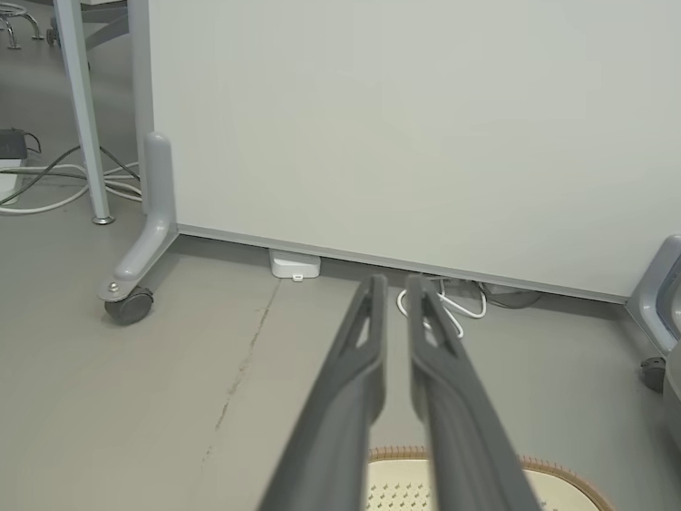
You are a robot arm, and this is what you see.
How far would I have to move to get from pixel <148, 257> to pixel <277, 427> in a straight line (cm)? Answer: 36 cm
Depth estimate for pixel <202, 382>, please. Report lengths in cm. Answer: 66 cm
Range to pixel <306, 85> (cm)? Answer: 69 cm
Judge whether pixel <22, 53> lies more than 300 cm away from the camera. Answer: No
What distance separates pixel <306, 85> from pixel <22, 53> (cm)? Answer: 178 cm
